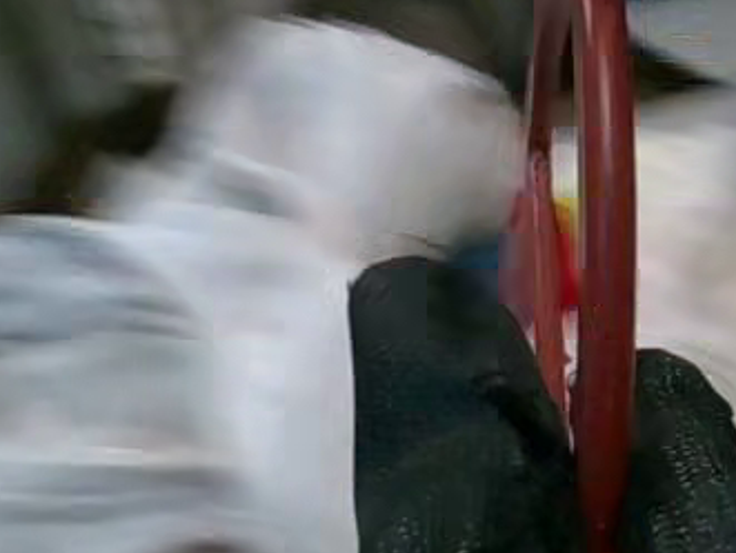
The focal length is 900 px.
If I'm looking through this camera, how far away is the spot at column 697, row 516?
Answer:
0.060 metres
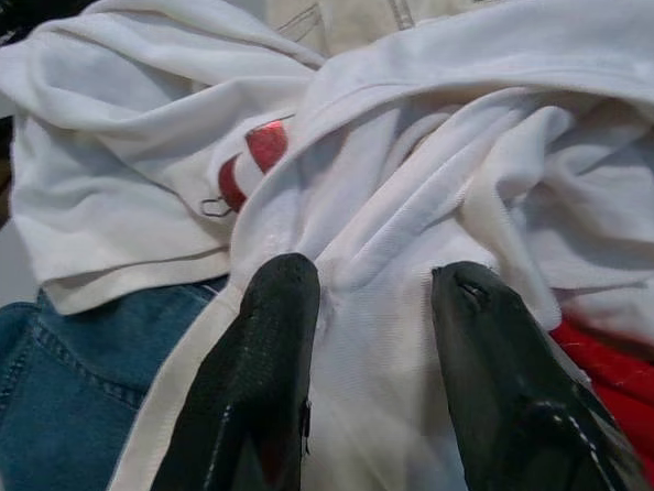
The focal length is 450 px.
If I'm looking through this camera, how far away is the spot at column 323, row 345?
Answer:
0.111 metres
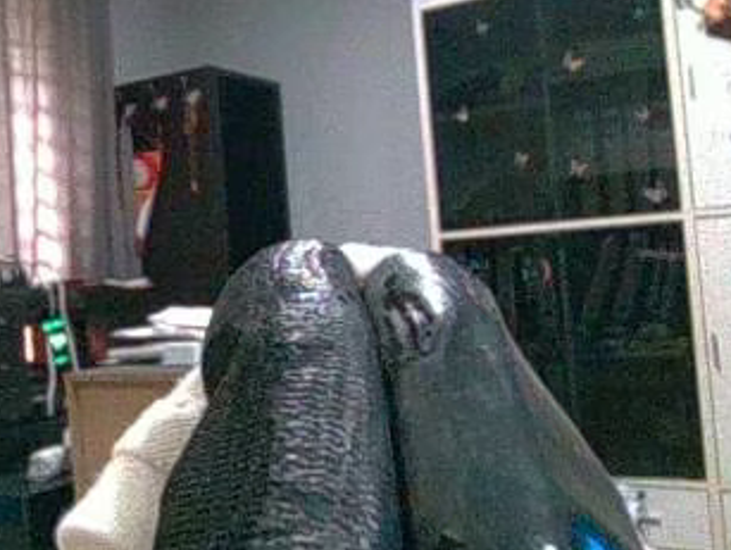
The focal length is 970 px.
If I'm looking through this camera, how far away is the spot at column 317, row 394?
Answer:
0.071 metres
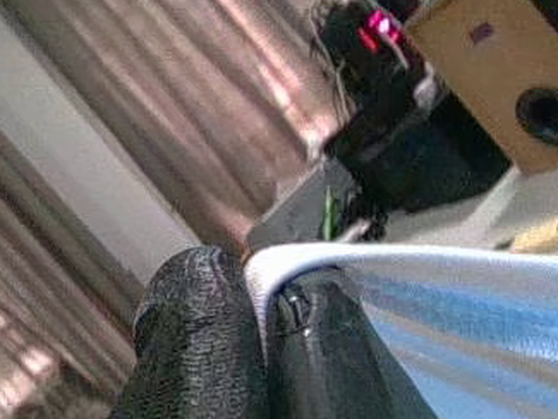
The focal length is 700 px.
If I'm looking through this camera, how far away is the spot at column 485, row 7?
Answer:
1.036 metres
